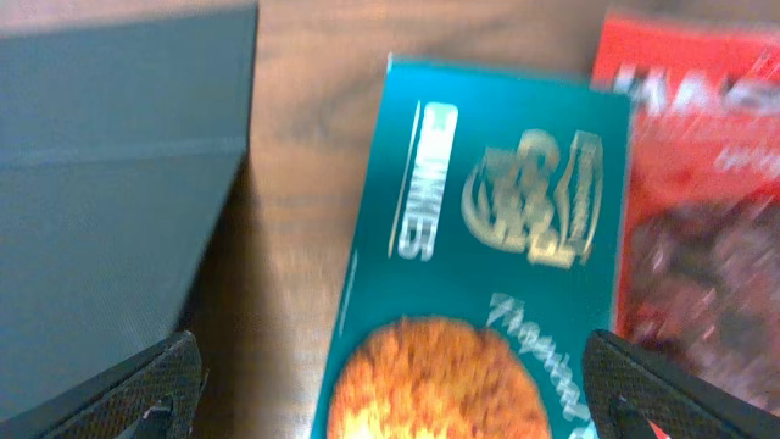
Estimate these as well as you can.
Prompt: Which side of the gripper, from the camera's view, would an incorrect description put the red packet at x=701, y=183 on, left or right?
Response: left

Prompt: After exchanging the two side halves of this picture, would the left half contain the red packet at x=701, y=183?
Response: yes

